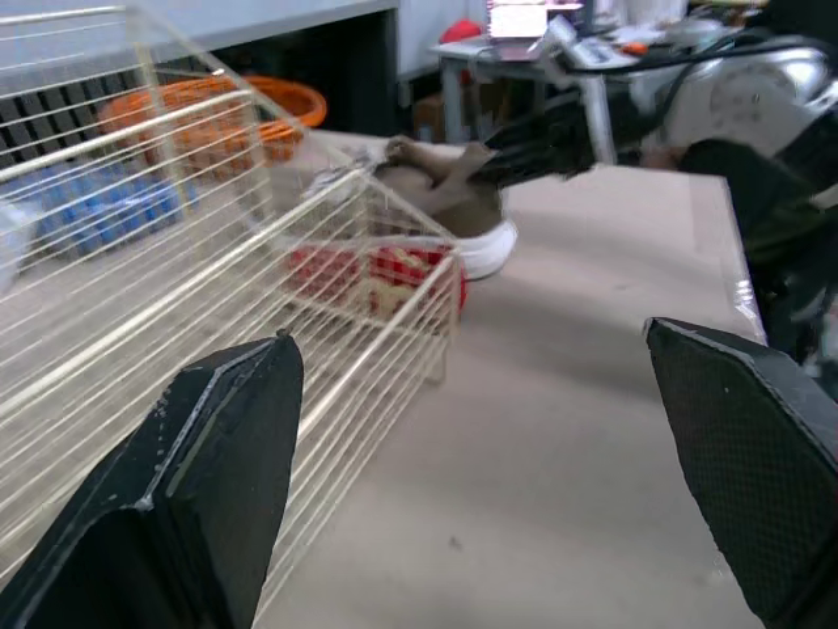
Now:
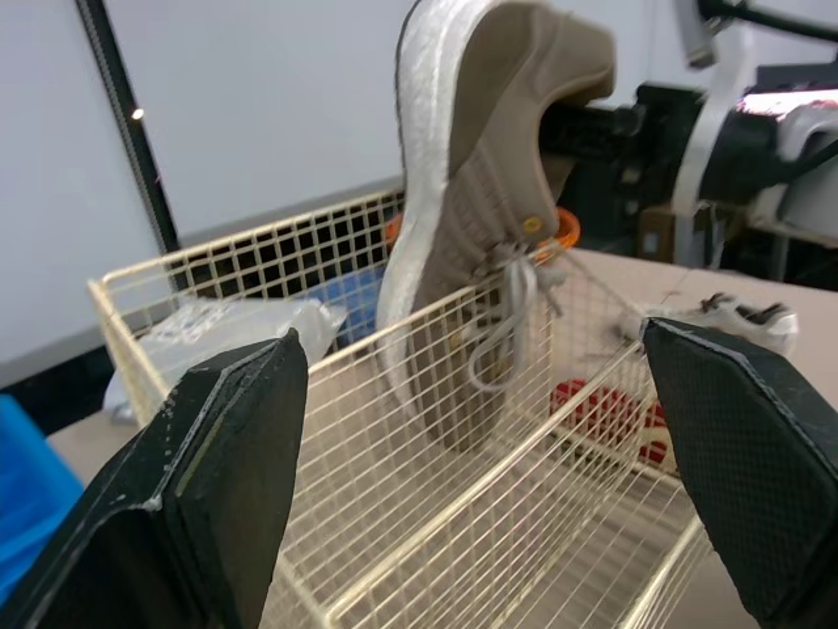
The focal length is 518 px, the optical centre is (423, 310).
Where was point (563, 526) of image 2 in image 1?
hidden
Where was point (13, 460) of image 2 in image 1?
out of view
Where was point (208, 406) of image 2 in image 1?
on the gripper
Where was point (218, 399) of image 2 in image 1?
on the gripper
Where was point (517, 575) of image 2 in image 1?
hidden
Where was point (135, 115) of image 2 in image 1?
out of view
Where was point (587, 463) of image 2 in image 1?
[318, 326]
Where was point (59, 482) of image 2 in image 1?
out of view
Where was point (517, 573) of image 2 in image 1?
hidden
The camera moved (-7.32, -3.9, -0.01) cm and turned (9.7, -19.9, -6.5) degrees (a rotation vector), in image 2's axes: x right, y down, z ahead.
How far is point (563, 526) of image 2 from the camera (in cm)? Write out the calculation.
Same point in image 1: hidden, so can't triangulate
Depth by eye ~ 35.6 cm
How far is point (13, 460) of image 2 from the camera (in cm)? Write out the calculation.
Same point in image 1: out of view, so can't triangulate
Depth by eye ~ 36.5 cm
